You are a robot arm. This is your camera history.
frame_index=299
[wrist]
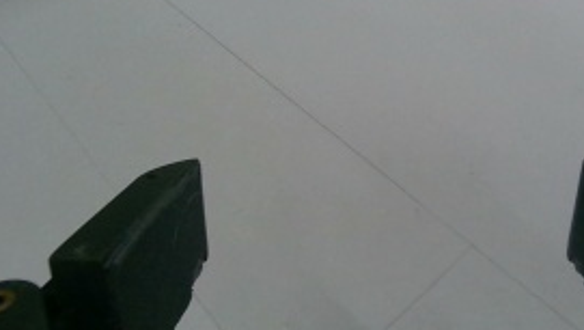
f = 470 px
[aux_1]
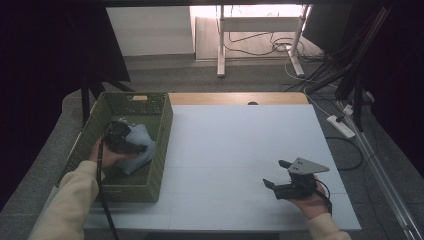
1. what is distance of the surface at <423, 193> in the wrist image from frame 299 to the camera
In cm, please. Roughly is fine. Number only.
20
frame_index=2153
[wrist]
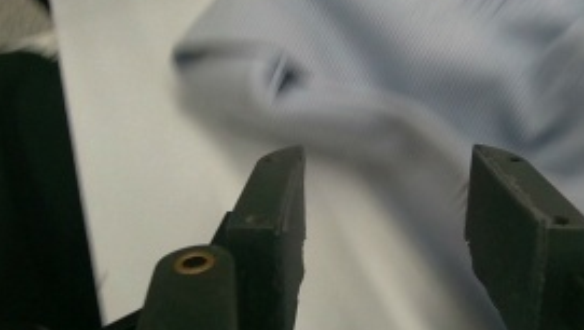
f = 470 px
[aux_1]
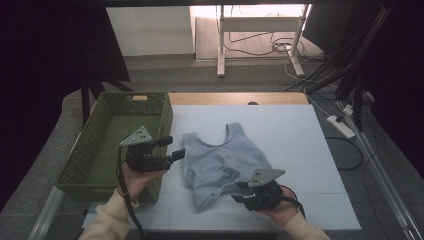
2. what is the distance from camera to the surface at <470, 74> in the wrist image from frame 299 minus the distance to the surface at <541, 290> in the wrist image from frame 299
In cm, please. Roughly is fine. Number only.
8
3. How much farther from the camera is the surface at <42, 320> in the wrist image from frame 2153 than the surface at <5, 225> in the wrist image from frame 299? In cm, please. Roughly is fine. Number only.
7
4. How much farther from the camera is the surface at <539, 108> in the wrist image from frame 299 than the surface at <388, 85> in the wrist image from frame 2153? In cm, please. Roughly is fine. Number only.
5
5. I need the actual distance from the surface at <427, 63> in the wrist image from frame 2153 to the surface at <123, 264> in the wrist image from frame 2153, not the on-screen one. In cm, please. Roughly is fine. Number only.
14
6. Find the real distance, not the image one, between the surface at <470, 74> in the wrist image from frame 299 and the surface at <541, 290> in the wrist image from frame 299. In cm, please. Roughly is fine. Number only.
13
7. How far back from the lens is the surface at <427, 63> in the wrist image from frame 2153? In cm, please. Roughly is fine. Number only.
17
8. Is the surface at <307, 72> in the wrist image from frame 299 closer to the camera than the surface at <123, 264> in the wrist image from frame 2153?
no
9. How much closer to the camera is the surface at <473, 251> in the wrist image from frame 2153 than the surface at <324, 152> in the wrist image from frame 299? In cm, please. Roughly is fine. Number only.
12
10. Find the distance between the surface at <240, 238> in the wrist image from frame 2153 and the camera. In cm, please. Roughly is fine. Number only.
7
